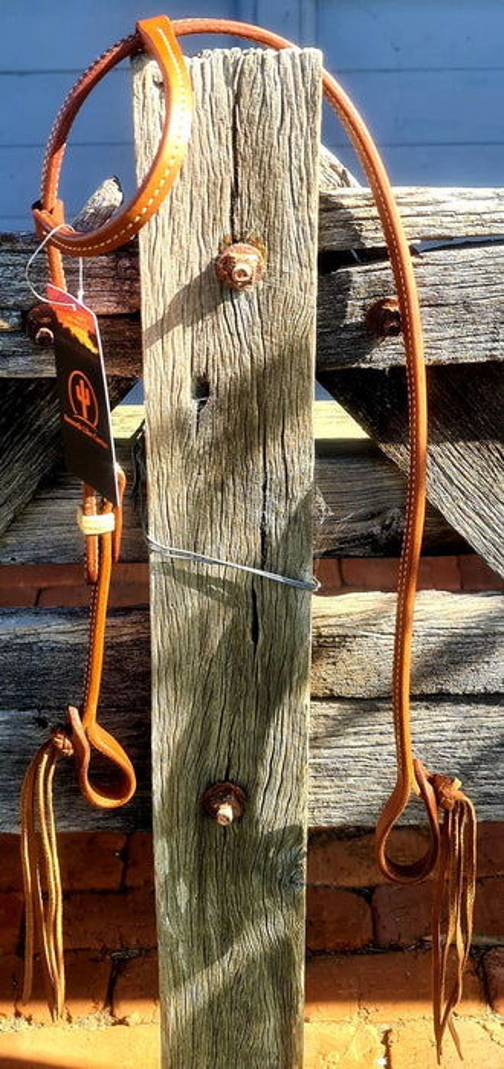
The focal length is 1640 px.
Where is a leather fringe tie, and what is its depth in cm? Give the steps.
Pixel: (451, 904)
Endpoints: (439, 1060), (457, 779)
Size in the image = sqrt((457 - 439)^2 + (1060 - 779)^2) = 282 px
True size ≈ 18.3 cm
Distance from the camera = focal length * true size / size in the image = 1640 * 18.3 / 282 = 106.4 cm
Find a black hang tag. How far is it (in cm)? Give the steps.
Pixel: (83, 394)
Endpoints: (63, 290), (112, 503)
Size in the image = sqrt((112 - 63)^2 + (503 - 290)^2) = 219 px
True size ≈ 12.1 cm
Distance from the camera = focal length * true size / size in the image = 1640 * 12.1 / 219 = 90.6 cm
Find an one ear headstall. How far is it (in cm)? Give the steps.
Pixel: (84, 726)
Endpoints: (176, 23), (436, 1039)
Size in the image = sqrt((436 - 176)^2 + (1039 - 23)^2) = 1049 px
True size ≈ 60.0 cm
Distance from the camera = focal length * true size / size in the image = 1640 * 60.0 / 1049 = 93.8 cm
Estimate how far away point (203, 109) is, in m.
0.873
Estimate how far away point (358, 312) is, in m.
0.970
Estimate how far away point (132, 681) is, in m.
1.085
